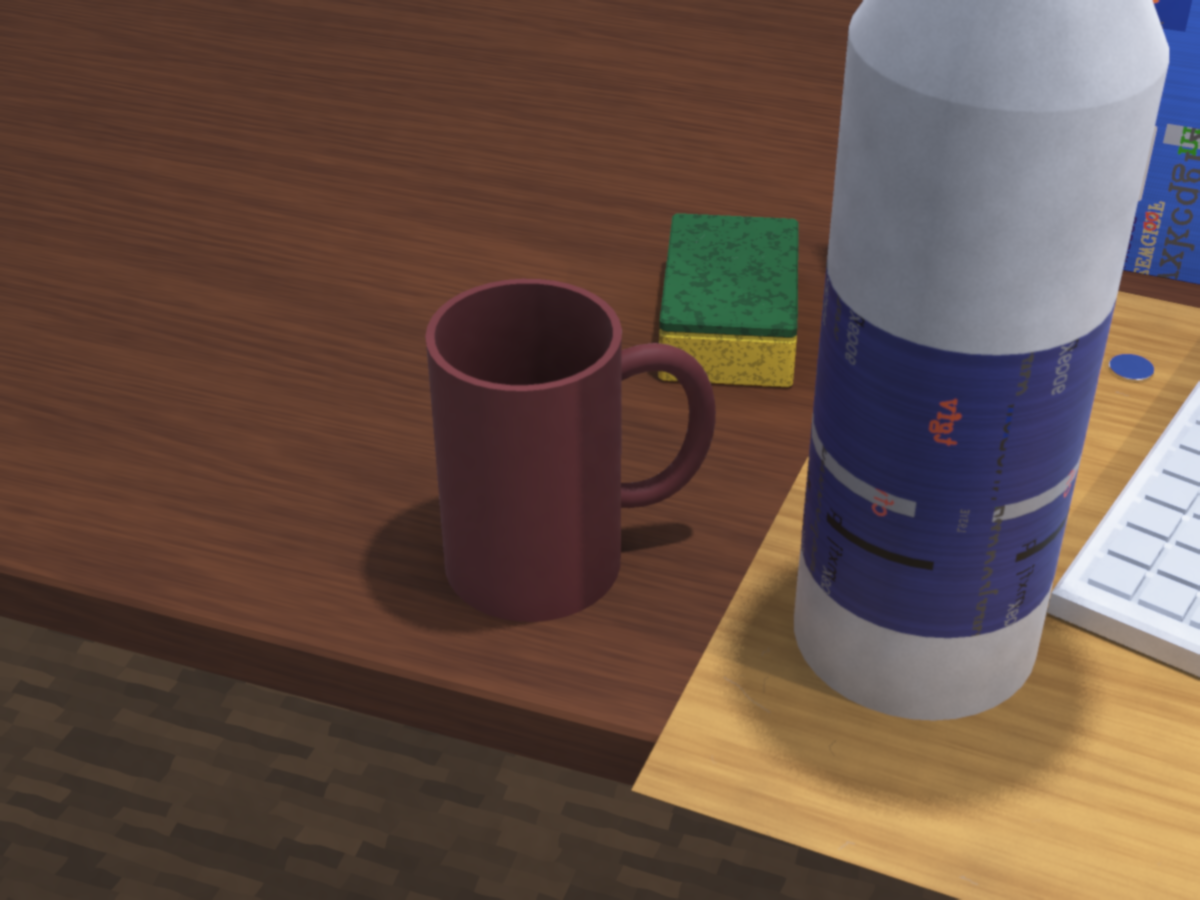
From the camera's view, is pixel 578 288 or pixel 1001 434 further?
pixel 578 288

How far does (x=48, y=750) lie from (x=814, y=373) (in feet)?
4.111

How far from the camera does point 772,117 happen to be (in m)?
0.930

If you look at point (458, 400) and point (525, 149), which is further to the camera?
point (525, 149)

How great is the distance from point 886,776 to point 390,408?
27.6cm

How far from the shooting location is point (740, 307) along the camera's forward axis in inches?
28.58

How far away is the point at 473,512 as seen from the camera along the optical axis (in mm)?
598

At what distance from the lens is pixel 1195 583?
613 millimetres

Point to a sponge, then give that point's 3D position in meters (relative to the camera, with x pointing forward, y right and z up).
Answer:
(733,297), at (0.732, 0.058, 0.066)

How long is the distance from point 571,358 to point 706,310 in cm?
11.8

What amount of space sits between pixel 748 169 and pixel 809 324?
14.4 centimetres

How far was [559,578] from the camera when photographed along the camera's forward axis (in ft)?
2.011

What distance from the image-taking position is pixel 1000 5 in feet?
1.430

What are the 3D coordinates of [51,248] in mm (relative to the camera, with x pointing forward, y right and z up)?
(827, -268, 99)

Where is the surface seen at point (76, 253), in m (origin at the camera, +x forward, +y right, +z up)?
(0.824, -0.255, 0.096)

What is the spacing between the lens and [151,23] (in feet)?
3.371

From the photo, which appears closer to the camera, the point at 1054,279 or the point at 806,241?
the point at 1054,279

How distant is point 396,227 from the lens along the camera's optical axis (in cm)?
84.1
